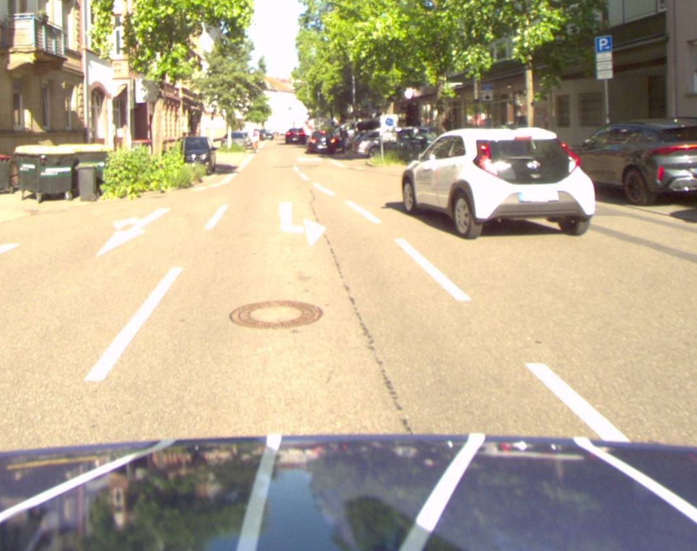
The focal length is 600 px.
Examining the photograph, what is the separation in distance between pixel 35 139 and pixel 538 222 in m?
16.9

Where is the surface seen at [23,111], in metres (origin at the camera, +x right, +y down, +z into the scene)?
(-10.55, -5.12, 17.56)

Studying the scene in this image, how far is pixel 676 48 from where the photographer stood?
16700mm

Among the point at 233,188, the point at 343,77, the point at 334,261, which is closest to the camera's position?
the point at 334,261

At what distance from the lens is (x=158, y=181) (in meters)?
15.7

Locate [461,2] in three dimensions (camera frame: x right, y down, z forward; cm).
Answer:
(347, -846, 1786)

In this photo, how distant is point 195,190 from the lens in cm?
1724

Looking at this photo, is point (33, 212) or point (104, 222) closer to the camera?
point (104, 222)

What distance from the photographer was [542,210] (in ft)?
23.3

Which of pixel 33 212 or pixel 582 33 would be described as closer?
pixel 33 212

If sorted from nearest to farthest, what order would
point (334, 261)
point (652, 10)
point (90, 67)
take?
point (334, 261) → point (652, 10) → point (90, 67)

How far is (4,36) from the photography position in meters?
15.4

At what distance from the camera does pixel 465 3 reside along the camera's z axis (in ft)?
56.9

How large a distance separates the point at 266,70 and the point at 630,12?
23602 mm

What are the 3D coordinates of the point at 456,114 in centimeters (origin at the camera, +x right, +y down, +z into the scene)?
(815, -1249, 4627)

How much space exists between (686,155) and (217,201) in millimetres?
9524

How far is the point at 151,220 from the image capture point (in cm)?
1140

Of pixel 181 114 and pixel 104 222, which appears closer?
pixel 104 222

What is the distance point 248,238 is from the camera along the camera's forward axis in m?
9.29

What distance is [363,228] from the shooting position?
10.1 metres

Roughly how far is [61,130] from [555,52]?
17.2 meters

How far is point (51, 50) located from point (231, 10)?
21.8ft

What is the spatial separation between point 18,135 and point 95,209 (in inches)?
232
